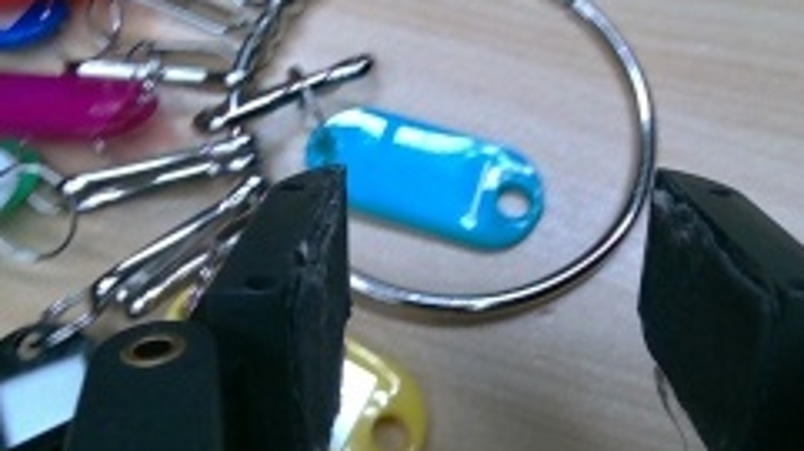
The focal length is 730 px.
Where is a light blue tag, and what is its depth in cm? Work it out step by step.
Position in the image: (428, 178)
Edge pixels: (312, 145), (543, 213)
Span in the image = sqrt((543 - 312)^2 + (213 - 145)^2) = 241 px
True span ≈ 4.8 cm
Distance from the camera = focal length * true span / span in the image = 730 * 4.8 / 241 = 14.5 cm
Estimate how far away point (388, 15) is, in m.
0.16
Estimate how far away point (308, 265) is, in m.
0.08
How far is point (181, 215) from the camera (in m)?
0.14
